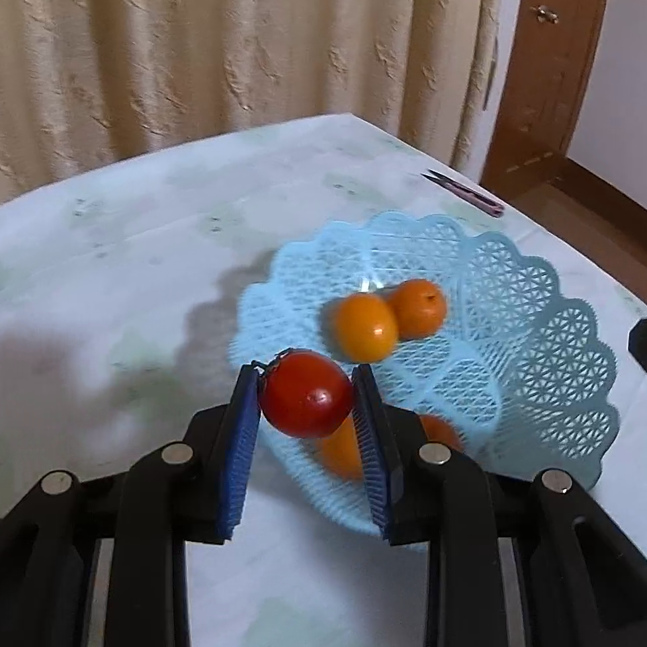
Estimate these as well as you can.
Q: If you pull the blue basket seen at column 517, row 368 toward the centre of the photo, on which side of it are you, left or right?
A: left
Q: Should a centred tool travel towards or away from the left side of the frame to grab the blue basket seen at column 517, row 368?
A: away from
